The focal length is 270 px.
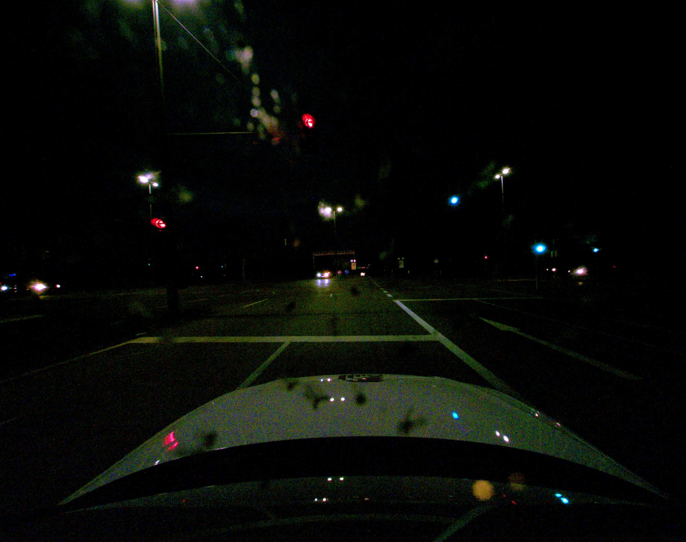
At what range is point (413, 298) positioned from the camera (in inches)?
561

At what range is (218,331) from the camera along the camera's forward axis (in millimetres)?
7334

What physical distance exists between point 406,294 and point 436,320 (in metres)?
8.39

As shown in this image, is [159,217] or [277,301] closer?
[159,217]

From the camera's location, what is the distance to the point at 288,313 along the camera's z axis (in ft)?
34.0

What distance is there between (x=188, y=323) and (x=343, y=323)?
15.5 feet

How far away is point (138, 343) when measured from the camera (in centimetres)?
633

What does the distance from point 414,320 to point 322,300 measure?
6.90m

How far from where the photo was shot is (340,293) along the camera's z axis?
60.4ft

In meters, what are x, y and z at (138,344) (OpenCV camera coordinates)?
(-4.49, 1.60, 6.28)

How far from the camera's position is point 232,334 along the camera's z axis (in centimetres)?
695

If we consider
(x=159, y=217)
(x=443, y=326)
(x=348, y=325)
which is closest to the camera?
(x=443, y=326)

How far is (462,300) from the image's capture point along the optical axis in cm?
1253

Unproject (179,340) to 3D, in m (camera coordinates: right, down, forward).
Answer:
(-3.77, 1.58, 6.54)

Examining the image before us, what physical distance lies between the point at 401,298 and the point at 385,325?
6.77 m

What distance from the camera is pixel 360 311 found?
33.4ft

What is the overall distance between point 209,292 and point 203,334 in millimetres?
17467

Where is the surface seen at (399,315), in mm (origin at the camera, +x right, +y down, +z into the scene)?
(1866, 1464, 8981)

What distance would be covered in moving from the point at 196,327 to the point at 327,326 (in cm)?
376

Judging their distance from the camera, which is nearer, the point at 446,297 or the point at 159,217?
the point at 159,217

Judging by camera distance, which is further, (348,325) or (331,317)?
(331,317)

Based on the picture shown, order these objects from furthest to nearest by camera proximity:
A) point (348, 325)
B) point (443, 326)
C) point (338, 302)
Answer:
point (338, 302)
point (348, 325)
point (443, 326)

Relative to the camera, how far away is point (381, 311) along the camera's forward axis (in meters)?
10.0
